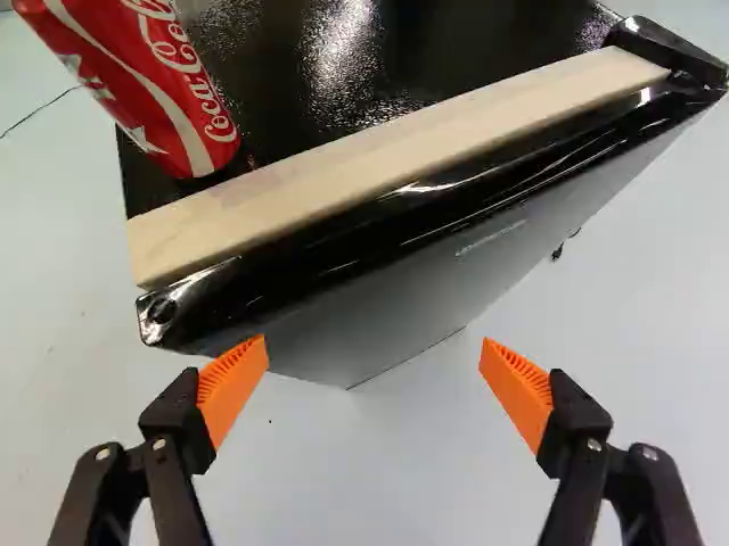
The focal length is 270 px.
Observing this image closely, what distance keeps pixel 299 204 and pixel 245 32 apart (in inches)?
8.83

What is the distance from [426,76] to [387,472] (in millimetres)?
909

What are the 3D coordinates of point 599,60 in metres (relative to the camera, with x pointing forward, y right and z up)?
(0.224, 0.189, 0.191)

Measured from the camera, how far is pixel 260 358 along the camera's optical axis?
17.2 cm

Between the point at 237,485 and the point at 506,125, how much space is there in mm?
1017

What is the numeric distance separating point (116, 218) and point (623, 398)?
2054 millimetres

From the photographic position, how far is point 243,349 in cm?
15.8

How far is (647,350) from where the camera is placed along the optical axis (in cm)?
93.2

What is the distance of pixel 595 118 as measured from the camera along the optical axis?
0.21m

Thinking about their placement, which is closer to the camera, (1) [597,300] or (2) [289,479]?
(2) [289,479]

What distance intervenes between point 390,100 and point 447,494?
940 millimetres

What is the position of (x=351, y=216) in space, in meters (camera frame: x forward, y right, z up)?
(0.175, -0.016, 0.044)

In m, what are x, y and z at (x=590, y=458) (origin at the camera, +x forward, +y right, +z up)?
(0.099, 0.079, -0.064)

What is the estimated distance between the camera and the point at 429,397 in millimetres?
869

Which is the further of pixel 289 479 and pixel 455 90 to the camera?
pixel 289 479

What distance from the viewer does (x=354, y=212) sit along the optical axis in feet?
0.58

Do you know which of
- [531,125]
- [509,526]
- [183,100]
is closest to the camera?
[183,100]

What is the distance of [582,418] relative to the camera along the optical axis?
0.12 metres

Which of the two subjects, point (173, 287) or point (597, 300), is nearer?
point (173, 287)

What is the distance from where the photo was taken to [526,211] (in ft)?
0.75

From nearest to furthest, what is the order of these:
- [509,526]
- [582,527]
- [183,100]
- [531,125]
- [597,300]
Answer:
[582,527], [183,100], [531,125], [509,526], [597,300]

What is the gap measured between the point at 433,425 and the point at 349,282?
806 millimetres

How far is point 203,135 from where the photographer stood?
0.17m
